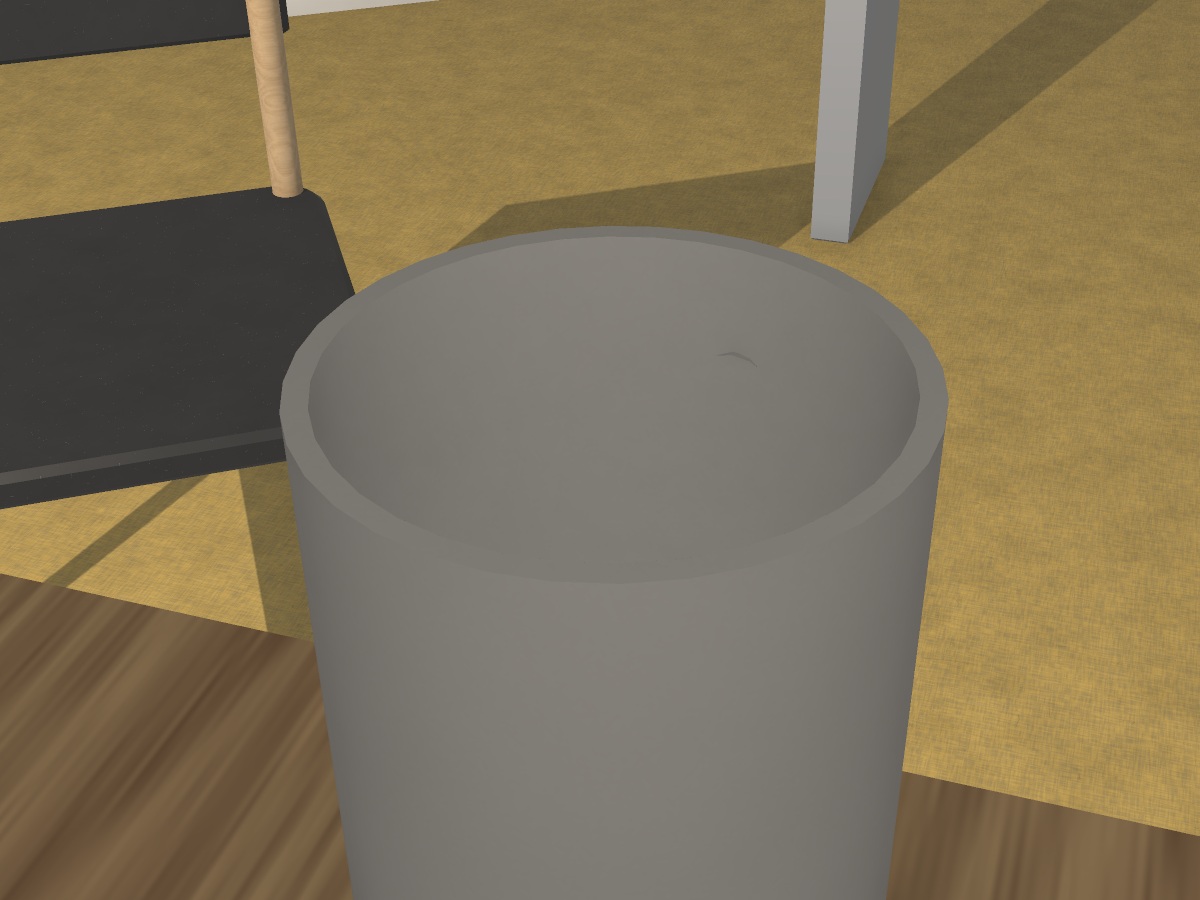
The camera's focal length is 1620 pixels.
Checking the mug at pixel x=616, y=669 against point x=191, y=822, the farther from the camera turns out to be point x=191, y=822.
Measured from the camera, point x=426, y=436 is 0.210 m away.
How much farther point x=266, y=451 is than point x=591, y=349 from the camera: 0.955 m.
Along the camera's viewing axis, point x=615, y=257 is 0.207 m out.
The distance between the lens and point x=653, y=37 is 3.096 m.
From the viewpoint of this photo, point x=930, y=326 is 2.181 m away.
